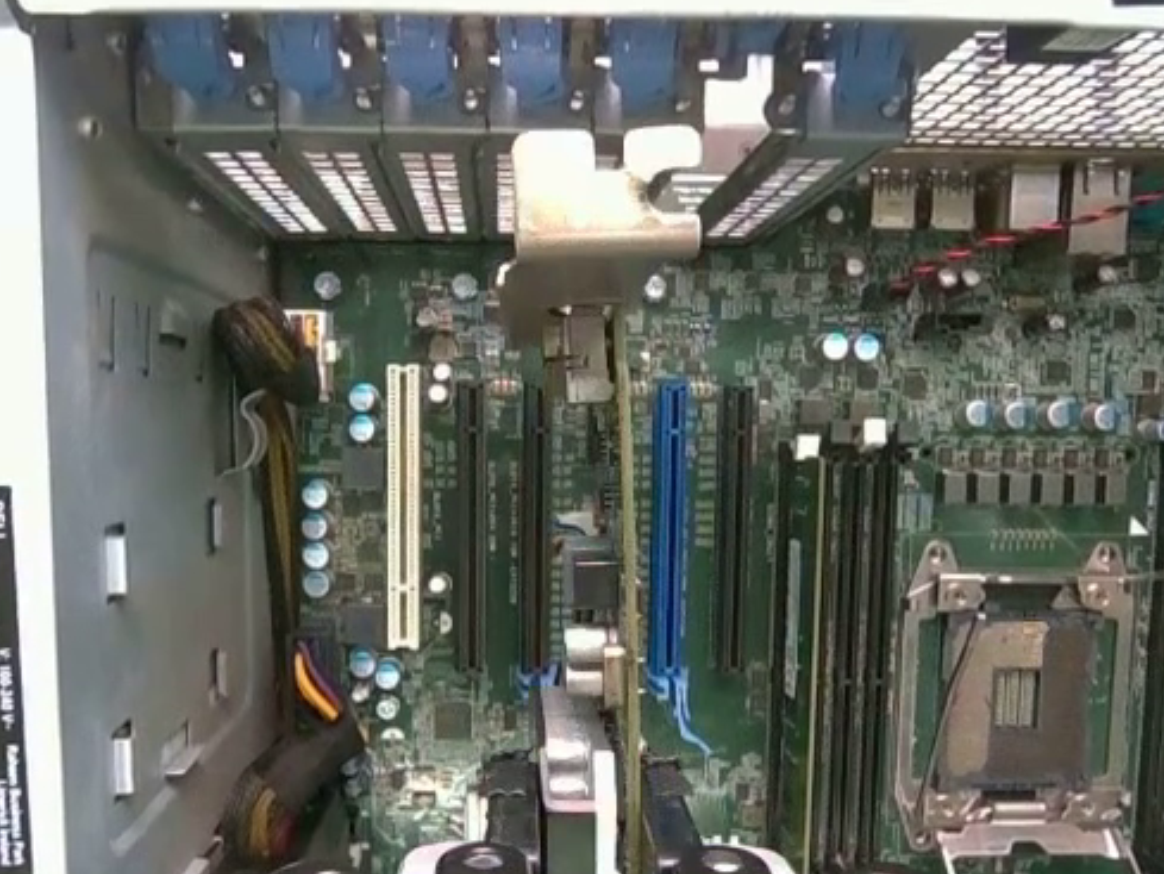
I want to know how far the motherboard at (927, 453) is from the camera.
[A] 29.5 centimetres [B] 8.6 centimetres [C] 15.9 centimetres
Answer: A
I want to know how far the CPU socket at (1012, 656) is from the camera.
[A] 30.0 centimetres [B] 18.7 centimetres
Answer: A
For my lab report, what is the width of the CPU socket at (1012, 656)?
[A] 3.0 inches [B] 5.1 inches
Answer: A
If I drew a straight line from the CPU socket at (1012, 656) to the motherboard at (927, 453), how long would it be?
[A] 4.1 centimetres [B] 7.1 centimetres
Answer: B
